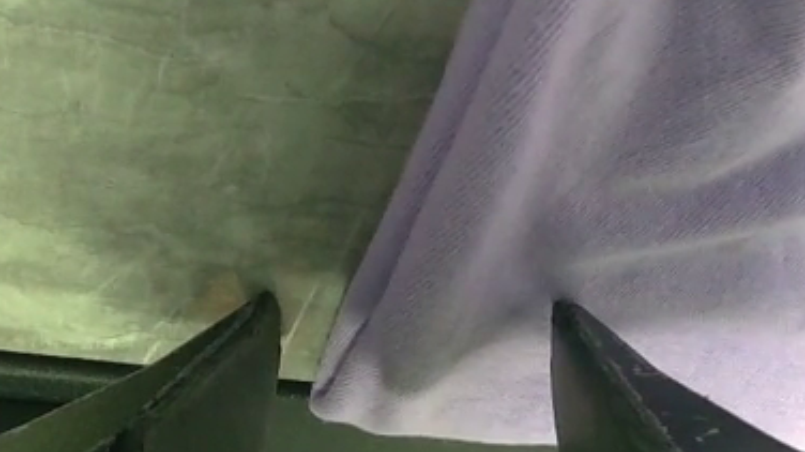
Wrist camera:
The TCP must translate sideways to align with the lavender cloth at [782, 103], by 2.0in to the right.
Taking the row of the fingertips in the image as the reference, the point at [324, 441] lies below it.
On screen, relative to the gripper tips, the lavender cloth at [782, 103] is higher.
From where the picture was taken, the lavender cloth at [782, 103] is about 4.3in away.
